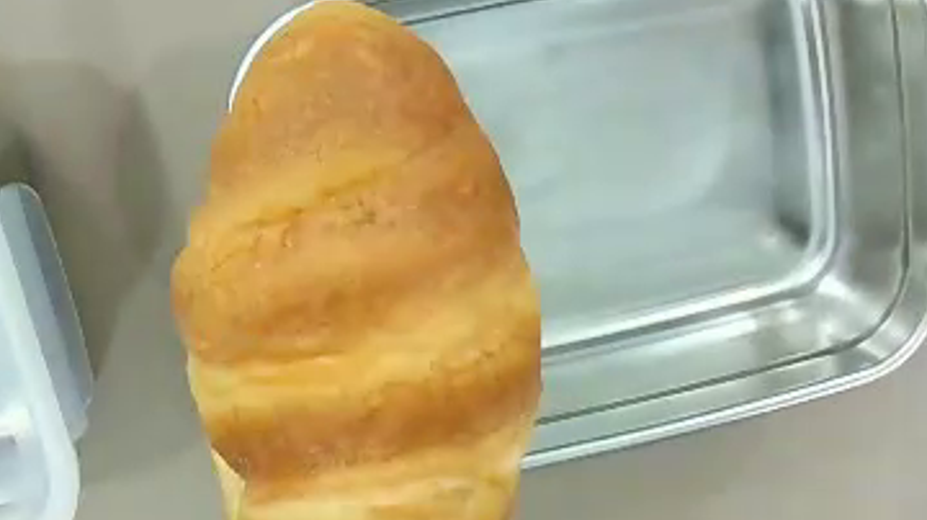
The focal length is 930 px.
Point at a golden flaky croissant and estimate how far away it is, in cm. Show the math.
Position in the image: (351, 284)
Opposite edges: (209, 439), (537, 359)
Span in the image = √((537 - 209)² + (439 - 359)²) = 338 px
True span ≈ 4.1 cm
Distance from the camera = focal length · true span / span in the image = 930 · 4.1 / 338 = 11.3 cm
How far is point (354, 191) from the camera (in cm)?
10.6
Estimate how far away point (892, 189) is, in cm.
23.7
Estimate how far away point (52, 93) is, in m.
0.258
